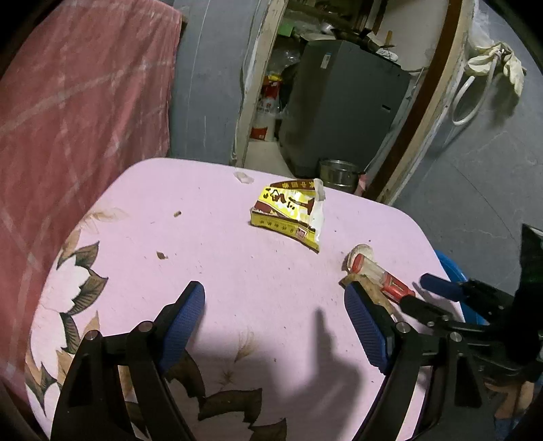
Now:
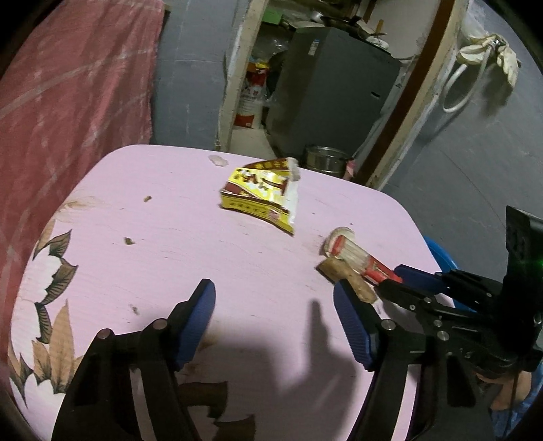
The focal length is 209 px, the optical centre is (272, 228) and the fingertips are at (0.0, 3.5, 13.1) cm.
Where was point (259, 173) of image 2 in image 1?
[287, 193]
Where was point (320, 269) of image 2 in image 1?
[343, 284]
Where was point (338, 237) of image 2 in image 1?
[358, 255]
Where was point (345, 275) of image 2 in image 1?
[366, 289]
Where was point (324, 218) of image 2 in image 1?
[345, 236]
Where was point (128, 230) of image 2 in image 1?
[159, 245]
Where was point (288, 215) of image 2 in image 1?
[315, 233]
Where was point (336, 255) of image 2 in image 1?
[357, 272]
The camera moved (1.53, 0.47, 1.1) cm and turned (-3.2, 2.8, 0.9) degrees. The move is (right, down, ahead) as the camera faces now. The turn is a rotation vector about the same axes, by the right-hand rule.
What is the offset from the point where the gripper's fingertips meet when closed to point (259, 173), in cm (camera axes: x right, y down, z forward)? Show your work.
Match in image 1: (287, 193)
Lens distortion: small
With the camera's turn undone = (287, 193) rotated by (3.2, -2.8, -0.9) degrees = (276, 181)
Shift in x = 276 − 259 = 17 px
Pixels from centre = 276 − 272 = 4 px
Depth = (focal length × move right − pixels from centre × move ahead) / shift = (209 × 1.53 − 4 × 1.1) / 17 = (319.77 − 4.4) / 17 = 315.37 / 17 = 18.6 cm
Right of the camera = (x − centre x) × depth / focal length = (259 − 272) × 18.6 / 209 = -1.2 cm
Down from the camera = (y − centre y) × depth / focal length = (173 − 228) × 18.6 / 209 = -4.9 cm
From the fingertips = (right, down, depth) − fingertips = (-1.2, -4.9, 18.6) − (0.0, 3.5, 13.1) = (-1.2, -8.4, 5.5) cm
Between the fingers? no
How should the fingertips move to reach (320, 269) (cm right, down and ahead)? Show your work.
Match in image 1: (343, 284)
Lens distortion: too large to triangulate
Depth ≈ 16.1 cm
Right of the camera ≈ 3.9 cm
Down from the camera ≈ 3.3 cm
From the fingertips = (right, down, depth) − fingertips = (3.9, 3.3, 16.1) − (0.0, 3.5, 13.1) = (3.9, -0.2, 3.0) cm
Between the fingers? no
